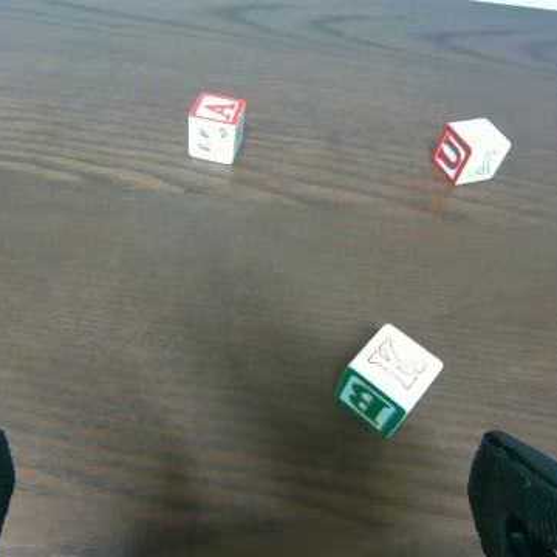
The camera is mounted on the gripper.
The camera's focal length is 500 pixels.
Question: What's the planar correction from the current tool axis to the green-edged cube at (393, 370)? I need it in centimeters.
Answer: Right 6.5 centimeters, down 5.2 centimeters

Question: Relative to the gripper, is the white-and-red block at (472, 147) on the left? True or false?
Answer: False

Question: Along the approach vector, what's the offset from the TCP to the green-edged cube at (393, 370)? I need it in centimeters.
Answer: 9.8 centimeters

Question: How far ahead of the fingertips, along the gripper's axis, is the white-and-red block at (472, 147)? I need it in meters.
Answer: 0.244 meters

